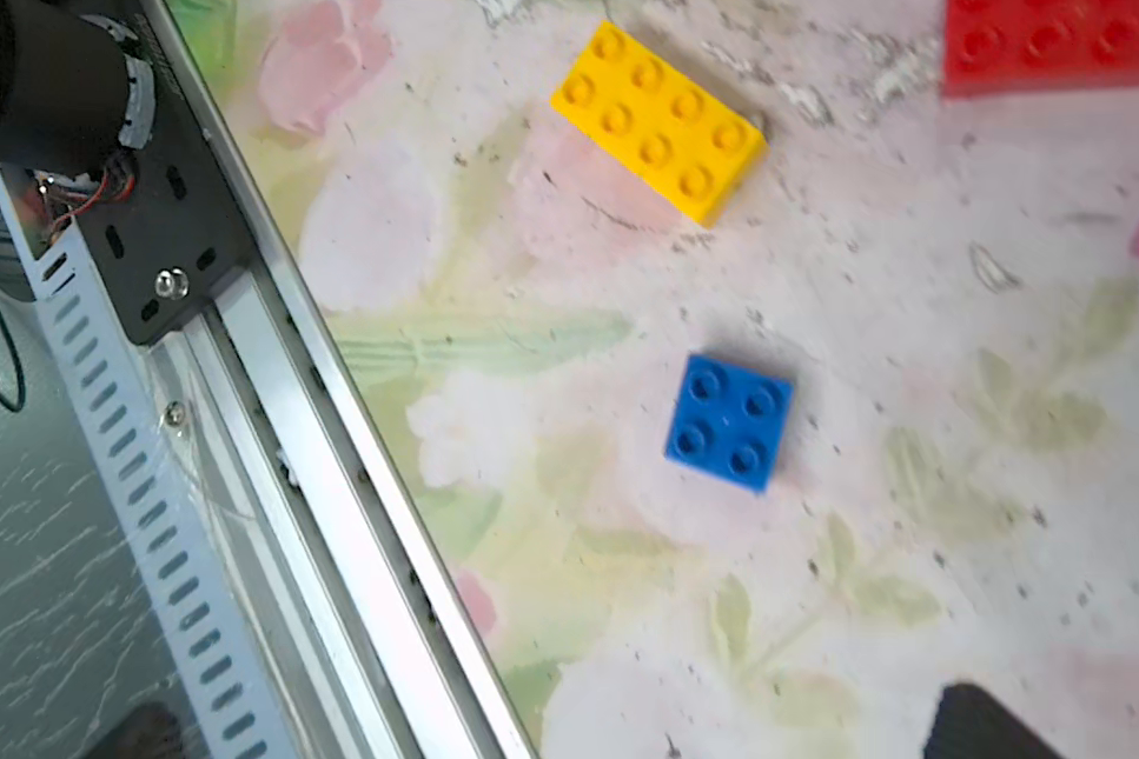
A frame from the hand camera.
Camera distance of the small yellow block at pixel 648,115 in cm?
24.8 cm.
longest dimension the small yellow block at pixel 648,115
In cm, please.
Best guess, 6.3 cm.
